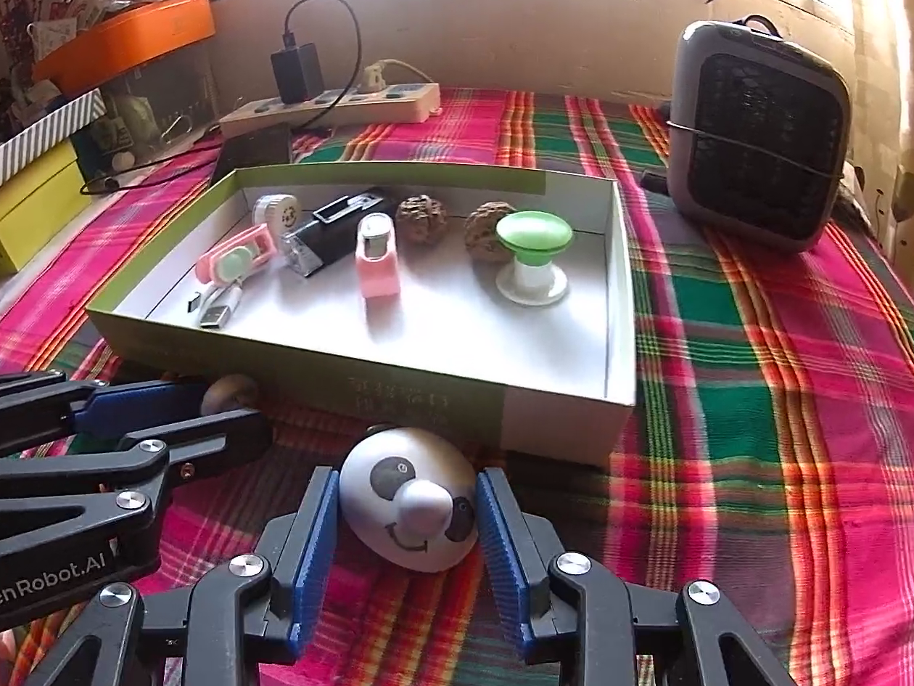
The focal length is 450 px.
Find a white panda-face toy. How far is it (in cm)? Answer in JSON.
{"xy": [405, 484], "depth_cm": 11.7}
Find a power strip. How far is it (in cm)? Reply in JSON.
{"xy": [405, 101], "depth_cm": 37.3}
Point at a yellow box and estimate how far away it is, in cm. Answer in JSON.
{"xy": [46, 186], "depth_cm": 35.0}
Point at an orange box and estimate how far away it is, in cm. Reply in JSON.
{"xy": [130, 38], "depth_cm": 35.0}
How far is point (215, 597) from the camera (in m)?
0.067
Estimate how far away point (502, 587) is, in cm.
8.5
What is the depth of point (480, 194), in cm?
23.1
